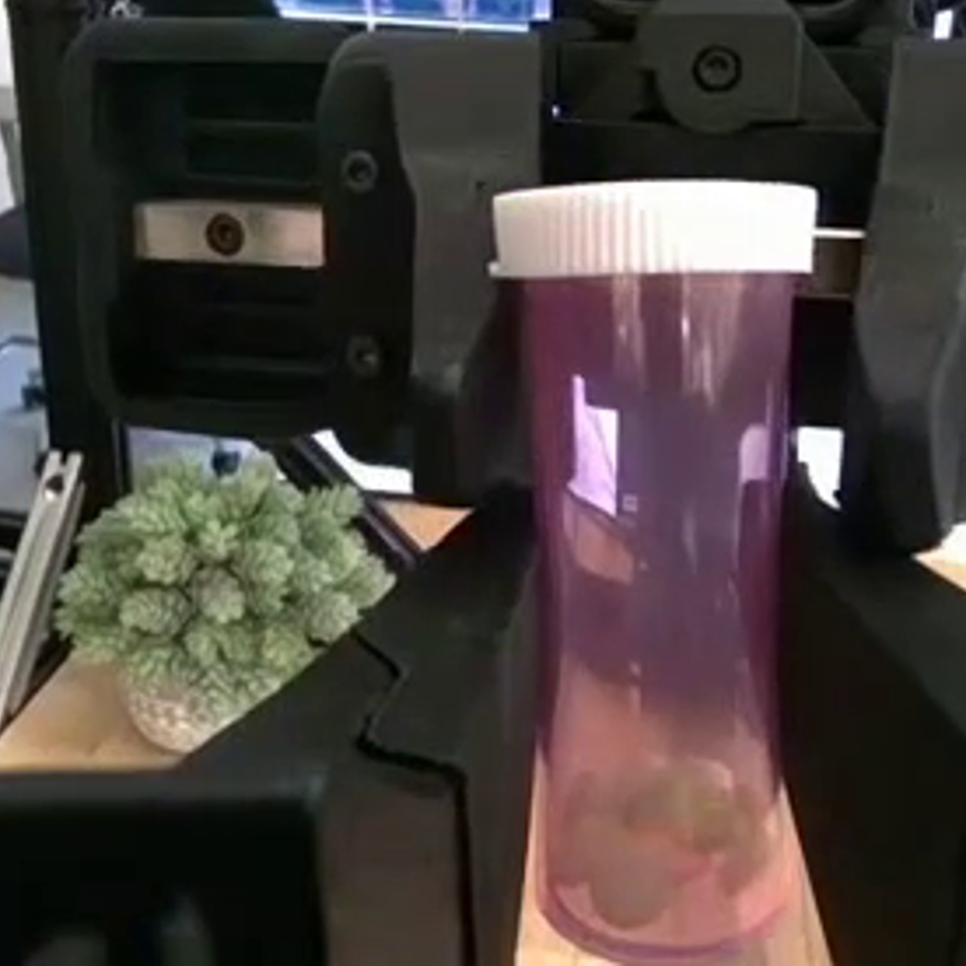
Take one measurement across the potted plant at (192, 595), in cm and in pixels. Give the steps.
True span ≈ 12.9 cm
Edges: (109, 664), (321, 492)
Apparent span = √((321 − 109)² + (664 − 492)²) = 273 px
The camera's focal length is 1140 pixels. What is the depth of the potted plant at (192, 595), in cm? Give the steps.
Distance from the camera = focal length × true span / apparent span = 1140 × 12.9 / 273 = 53.9 cm
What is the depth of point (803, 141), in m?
0.144
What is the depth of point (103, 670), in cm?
62.7
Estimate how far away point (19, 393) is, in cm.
292.8
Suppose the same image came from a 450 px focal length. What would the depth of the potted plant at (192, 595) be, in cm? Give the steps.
Distance from the camera = focal length × true span / apparent span = 450 × 12.9 / 273 = 21.3 cm
